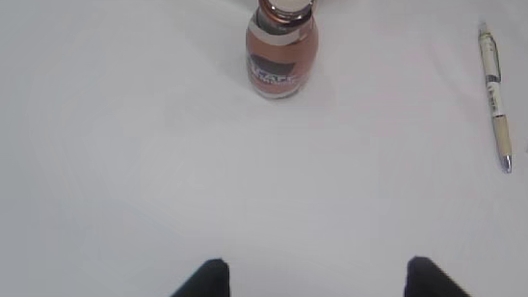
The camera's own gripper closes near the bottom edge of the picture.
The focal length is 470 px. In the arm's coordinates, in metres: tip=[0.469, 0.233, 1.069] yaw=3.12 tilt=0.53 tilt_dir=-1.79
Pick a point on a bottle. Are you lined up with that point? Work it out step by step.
Bottle: pixel (281, 33)
Going straight down, the gripper lands at: (271, 255)
Error right in the image ≈ -0.001 m
Error up in the image ≈ 0.153 m
Image right, in the arm's axes = (cos(yaw), sin(yaw)) = (cos(3.12), sin(3.12)) = (-1.000, 0.022)
Image up, in the arm's axes = (-sin(yaw), cos(yaw)) = (-0.022, -1.000)
Move = error right × image right + error up × image up = -0.001 × (-1.000, 0.022) + 0.153 × (-0.022, -1.000) = (-0.002, -0.153) m
New position = tip + move = (0.469, 0.233) + (-0.002, -0.153) = (0.467, 0.080) m
Length of the move = √((-0.002)² + (-0.153)²) = 0.153 m
Lined up (within 0.02 m)? 0.153 ≥ 0.02, so no
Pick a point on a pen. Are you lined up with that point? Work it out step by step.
Pen: pixel (488, 52)
Going straight down, the gripper lands at: (271, 255)
Error right in the image ≈ 0.209 m
Error up in the image ≈ 0.199 m
Image right, in the arm's axes = (cos(yaw), sin(yaw)) = (cos(3.12), sin(3.12)) = (-1.000, 0.022)
Image up, in the arm's axes = (-sin(yaw), cos(yaw)) = (-0.022, -1.000)
Move = error right × image right + error up × image up = 0.209 × (-1.000, 0.022) + 0.199 × (-0.022, -1.000) = (-0.213, -0.194) m
New position = tip + move = (0.469, 0.233) + (-0.213, -0.194) = (0.256, 0.039) m
Length of the move = √((-0.213)² + (-0.194)²) = 0.288 m
Lined up (within 0.02 m)? 0.288 ≥ 0.02, so no
